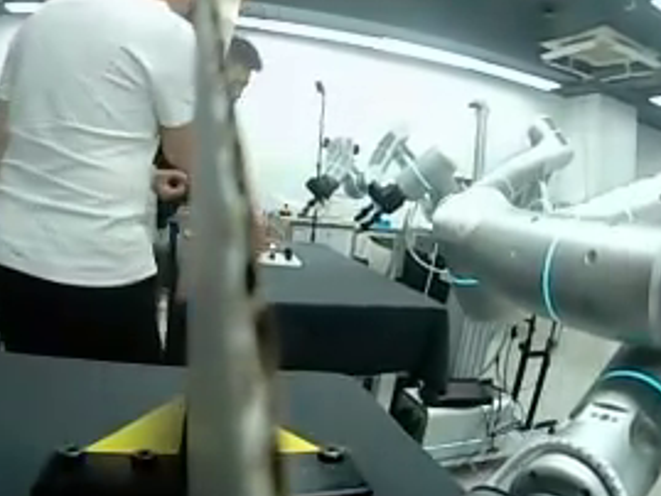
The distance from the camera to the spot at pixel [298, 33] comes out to 469 centimeters.
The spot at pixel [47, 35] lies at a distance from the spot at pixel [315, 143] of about 413 centimeters.
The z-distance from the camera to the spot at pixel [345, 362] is 132 centimeters.
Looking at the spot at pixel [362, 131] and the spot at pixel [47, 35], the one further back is the spot at pixel [362, 131].
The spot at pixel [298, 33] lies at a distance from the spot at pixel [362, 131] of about 114 centimeters.
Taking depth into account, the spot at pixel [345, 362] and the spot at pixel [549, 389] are 209 centimeters apart.
